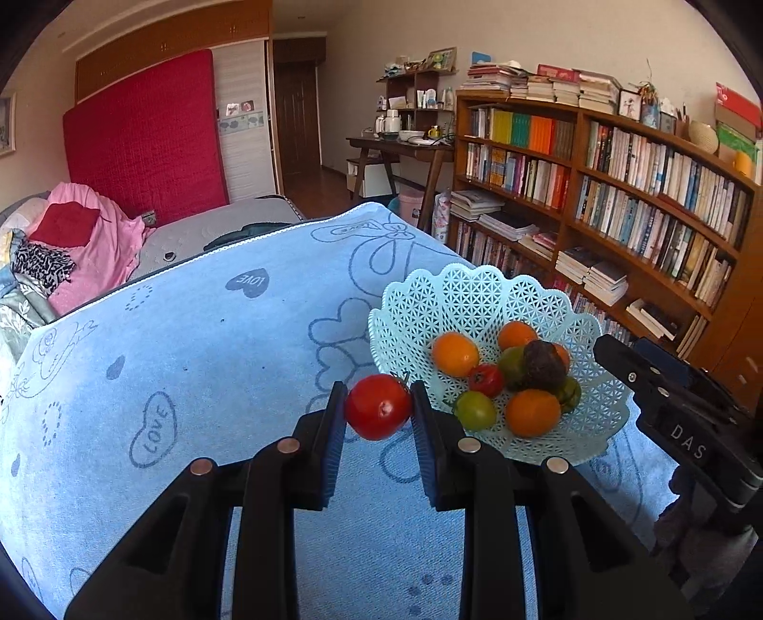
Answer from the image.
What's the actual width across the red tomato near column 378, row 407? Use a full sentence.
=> From the image, the width of the red tomato near column 378, row 407 is estimated at 2.6 centimetres.
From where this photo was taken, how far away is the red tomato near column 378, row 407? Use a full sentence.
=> The distance between the lens and the red tomato near column 378, row 407 is 10.5 centimetres.
